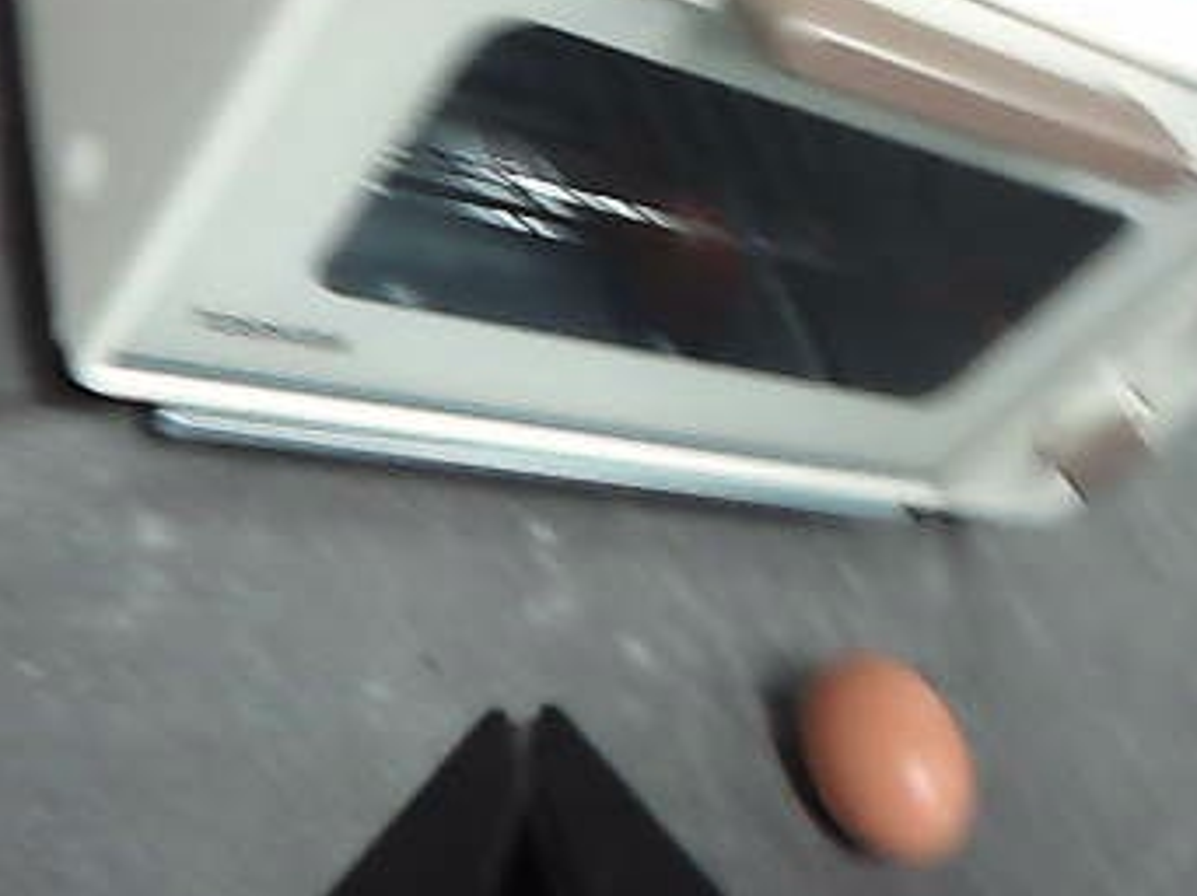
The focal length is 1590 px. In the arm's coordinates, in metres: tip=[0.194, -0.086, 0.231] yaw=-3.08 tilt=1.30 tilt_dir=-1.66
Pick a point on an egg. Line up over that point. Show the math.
Egg: pixel (890, 754)
Spot straight below the gripper: below the image
Gap right in the image ≈ 0.213 m
Gap up in the image ≈ 0.204 m
Image right, in the arm's axes = (cos(yaw), sin(yaw)) = (cos(-3.08), sin(-3.08)) = (-0.998, -0.062)
Image up, in the arm's axes = (-sin(yaw), cos(yaw)) = (0.062, -0.998)
Move = gap right × image right + gap up × image up = 0.213 × (-0.998, -0.062) + 0.204 × (0.062, -0.998) = (-0.200, -0.217) m
Target = tip + move = (0.194, -0.086) + (-0.200, -0.217) = (-0.006, -0.303) m
Length of the move = √((-0.200)² + (-0.217)²) = 0.295 m
Lined up to begin with (within 0.02 m)? 0.295 ≥ 0.02, so no
